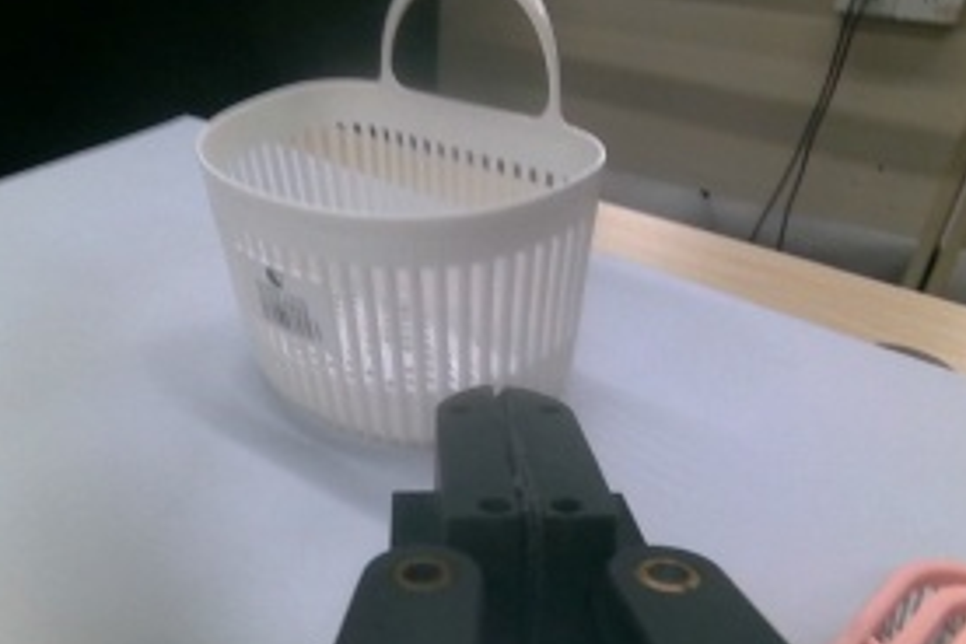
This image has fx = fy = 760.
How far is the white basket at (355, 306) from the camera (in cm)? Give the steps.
Physical span ≈ 14.4 cm
Edge pixels: (233, 277), (601, 144)
Span in pixels = √((601 - 233)² + (277 - 144)²) = 391 px
Distance from the camera = focal length · physical span / span in pixels = 760 · 14.4 / 391 = 28.0 cm
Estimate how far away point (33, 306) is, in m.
0.398
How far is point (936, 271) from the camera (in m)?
1.323
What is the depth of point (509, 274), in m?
0.251
